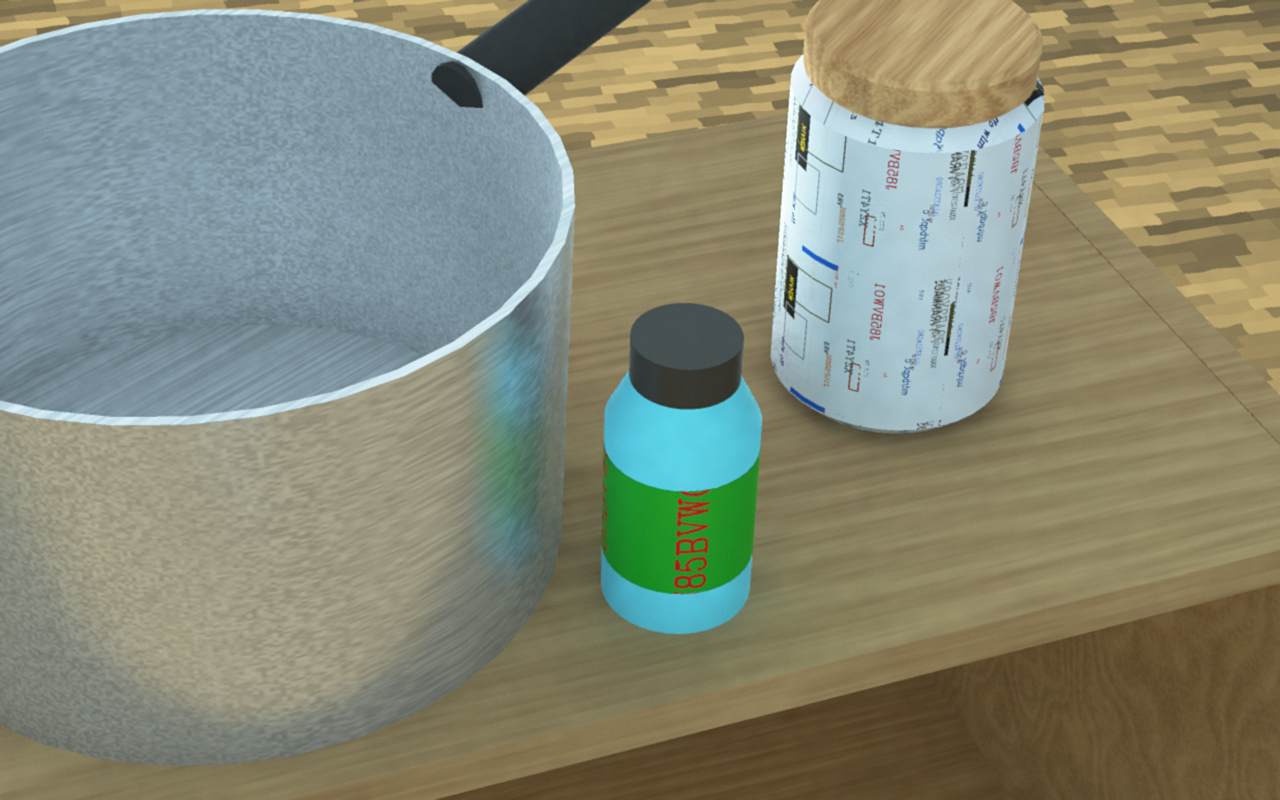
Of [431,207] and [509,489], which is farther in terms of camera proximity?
[431,207]

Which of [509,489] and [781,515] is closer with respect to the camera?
[509,489]

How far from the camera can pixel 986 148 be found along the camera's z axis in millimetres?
652

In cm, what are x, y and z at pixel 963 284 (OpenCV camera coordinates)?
(9.5, -3.4, 67.9)

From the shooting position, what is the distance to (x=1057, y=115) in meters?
3.283

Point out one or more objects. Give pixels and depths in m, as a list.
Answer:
- jar (905, 207): 0.660 m

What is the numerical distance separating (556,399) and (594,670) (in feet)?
0.249

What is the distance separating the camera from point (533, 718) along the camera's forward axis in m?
0.616

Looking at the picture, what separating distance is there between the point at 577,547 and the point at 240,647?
128 mm

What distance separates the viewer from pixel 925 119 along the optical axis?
64.5 centimetres

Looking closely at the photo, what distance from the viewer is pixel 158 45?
68.4 cm

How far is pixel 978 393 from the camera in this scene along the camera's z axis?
2.339ft

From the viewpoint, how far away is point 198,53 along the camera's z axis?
688mm

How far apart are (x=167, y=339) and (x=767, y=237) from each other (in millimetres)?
209

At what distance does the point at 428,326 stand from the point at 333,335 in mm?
36

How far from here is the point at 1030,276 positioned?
788mm

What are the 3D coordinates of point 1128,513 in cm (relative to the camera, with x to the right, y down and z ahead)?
(14.6, 3.4, 68.9)

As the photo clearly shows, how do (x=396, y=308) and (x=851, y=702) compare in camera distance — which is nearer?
(x=396, y=308)
